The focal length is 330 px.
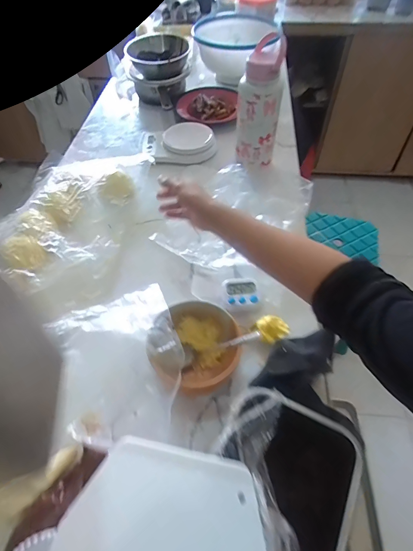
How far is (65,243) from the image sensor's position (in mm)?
614

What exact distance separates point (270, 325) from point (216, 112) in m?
0.674

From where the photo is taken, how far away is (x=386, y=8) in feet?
4.757

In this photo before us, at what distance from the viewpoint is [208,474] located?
12.83 inches

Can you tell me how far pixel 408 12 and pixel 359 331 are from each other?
1732 mm

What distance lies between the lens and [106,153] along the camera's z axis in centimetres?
83.3

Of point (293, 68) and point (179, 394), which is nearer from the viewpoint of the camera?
point (179, 394)

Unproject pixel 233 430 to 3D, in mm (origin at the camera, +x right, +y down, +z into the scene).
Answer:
(28, 163, 348)

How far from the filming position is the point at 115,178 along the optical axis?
2.310ft

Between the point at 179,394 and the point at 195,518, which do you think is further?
the point at 179,394

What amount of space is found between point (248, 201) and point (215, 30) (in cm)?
79.1

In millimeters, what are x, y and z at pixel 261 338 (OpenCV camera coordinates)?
(86, 98, 512)

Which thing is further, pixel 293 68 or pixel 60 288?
pixel 293 68

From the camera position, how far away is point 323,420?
0.356m

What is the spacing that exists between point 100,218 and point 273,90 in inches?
16.54

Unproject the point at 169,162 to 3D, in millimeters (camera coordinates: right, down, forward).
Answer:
(-88, -271, 791)

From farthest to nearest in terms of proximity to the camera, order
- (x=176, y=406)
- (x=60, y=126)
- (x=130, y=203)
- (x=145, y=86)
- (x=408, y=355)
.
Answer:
1. (x=60, y=126)
2. (x=145, y=86)
3. (x=130, y=203)
4. (x=176, y=406)
5. (x=408, y=355)

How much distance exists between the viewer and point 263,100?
0.647 meters

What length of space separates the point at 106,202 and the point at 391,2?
1.612 m

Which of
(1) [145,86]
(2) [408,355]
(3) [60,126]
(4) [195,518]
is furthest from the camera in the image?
(3) [60,126]

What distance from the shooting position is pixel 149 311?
49.5 centimetres

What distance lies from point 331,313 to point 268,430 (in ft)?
0.468

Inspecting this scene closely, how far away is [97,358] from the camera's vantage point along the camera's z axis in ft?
1.541
